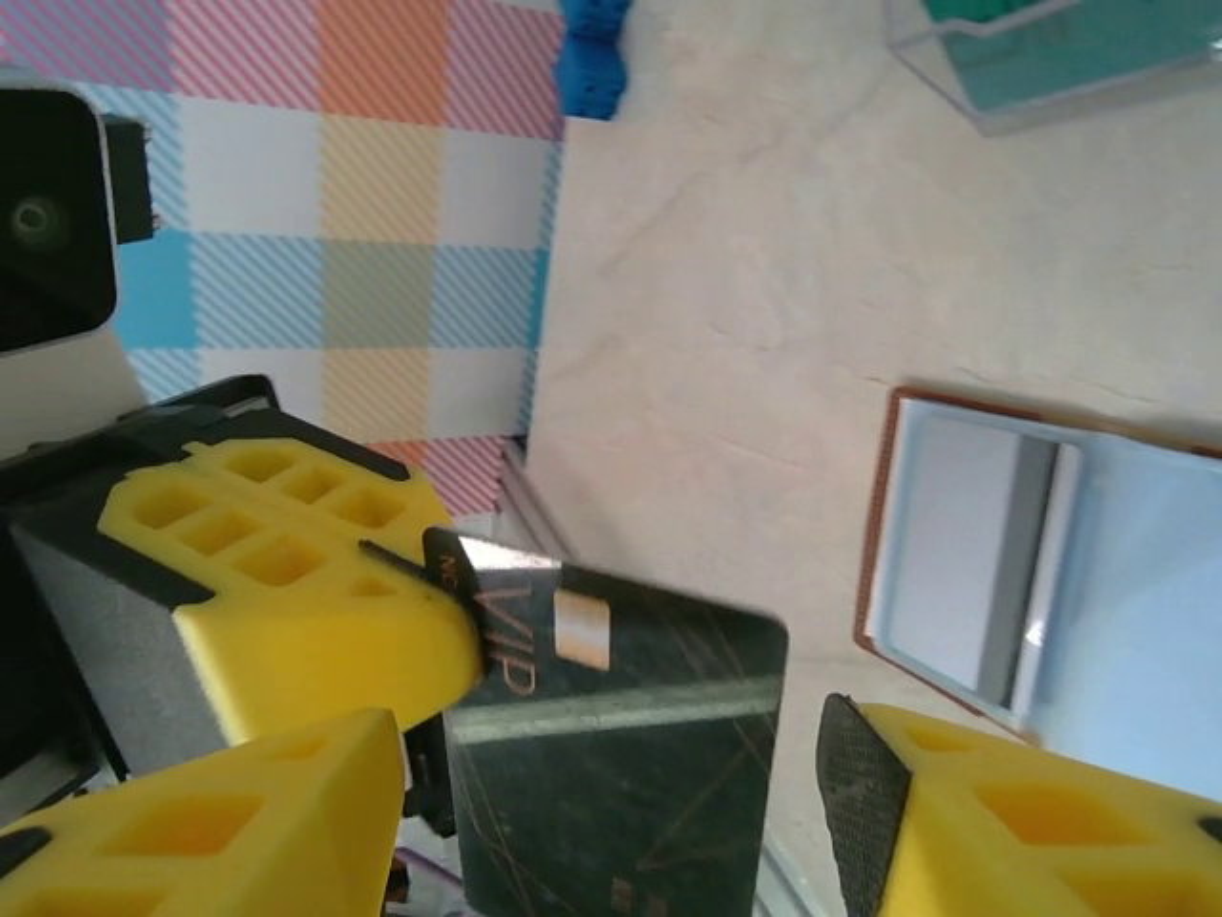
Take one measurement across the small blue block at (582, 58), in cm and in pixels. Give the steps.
True span: about 3.9 cm
Opposite edges: (559, 57), (624, 60)
Apparent span = sqrt((624 - 559)^2 + (60 - 57)^2) = 65 px
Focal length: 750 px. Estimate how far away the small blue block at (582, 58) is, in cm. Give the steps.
Distance = focal length * true span / apparent span = 750 * 3.9 / 65 = 45.0 cm
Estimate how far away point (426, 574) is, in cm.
11.2
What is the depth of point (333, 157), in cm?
53.6
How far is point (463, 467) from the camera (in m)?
0.705
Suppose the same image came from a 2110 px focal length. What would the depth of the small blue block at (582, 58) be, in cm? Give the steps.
Distance = focal length * true span / apparent span = 2110 * 3.9 / 65 = 126.6 cm
